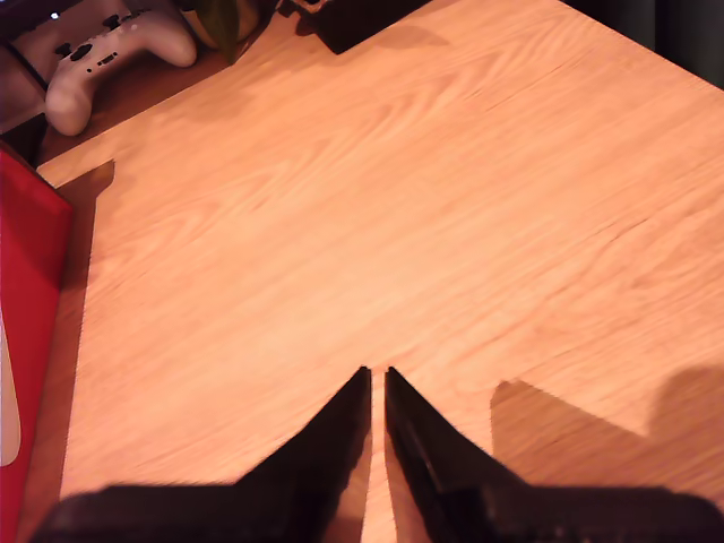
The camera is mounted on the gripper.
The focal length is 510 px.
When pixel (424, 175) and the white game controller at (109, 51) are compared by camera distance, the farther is the white game controller at (109, 51).
